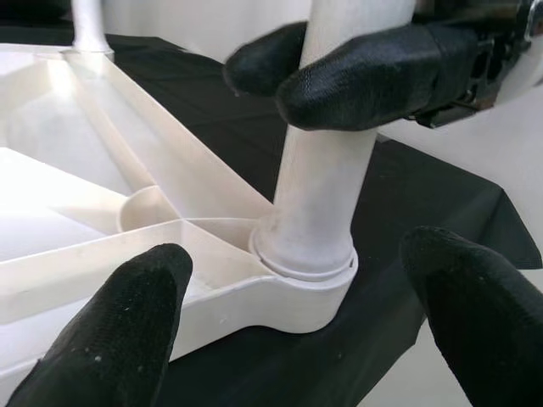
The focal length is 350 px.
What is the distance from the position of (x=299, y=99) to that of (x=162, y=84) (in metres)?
0.473

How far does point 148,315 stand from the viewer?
7.0 centimetres

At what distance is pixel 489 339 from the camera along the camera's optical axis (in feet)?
0.216

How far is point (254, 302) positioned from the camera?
16.1 cm

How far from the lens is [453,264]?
78 mm

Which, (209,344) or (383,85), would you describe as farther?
(209,344)

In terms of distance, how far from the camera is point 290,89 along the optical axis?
89mm

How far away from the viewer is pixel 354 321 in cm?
19.8

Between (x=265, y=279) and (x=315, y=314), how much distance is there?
3.8 centimetres

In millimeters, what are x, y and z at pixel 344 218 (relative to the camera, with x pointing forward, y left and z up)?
(160, -32, -7)

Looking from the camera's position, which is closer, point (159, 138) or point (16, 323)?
point (16, 323)

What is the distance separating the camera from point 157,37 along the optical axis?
0.772 meters

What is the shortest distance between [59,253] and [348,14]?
149mm

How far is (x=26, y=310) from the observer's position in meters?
0.147

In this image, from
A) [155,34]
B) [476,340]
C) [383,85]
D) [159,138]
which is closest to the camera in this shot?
[476,340]

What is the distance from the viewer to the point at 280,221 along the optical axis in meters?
0.162

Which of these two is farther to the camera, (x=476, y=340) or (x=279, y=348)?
(x=279, y=348)

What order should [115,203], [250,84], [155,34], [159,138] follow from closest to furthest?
1. [250,84]
2. [115,203]
3. [159,138]
4. [155,34]

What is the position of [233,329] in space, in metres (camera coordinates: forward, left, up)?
(0.166, 0.020, -0.061)

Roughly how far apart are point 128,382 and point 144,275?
2.2 centimetres

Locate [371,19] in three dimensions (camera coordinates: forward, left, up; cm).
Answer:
(11.0, -3.1, 5.9)

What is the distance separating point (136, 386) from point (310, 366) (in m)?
0.131

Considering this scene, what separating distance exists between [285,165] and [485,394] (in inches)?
4.32
